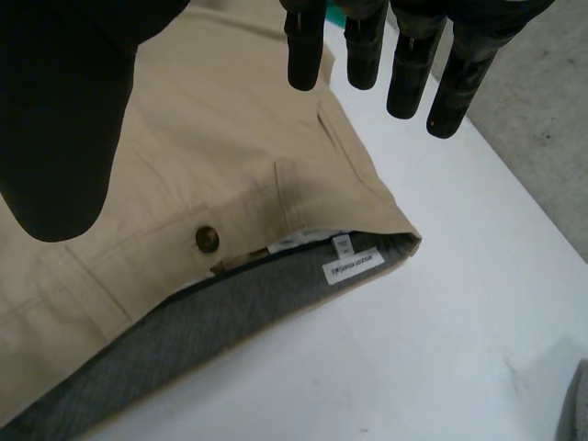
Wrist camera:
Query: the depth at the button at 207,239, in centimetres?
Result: roughly 24 centimetres
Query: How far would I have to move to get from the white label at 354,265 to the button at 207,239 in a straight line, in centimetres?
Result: roughly 14 centimetres
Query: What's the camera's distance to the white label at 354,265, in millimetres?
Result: roughly 315 millimetres
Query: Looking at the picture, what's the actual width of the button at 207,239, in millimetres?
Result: roughly 16 millimetres
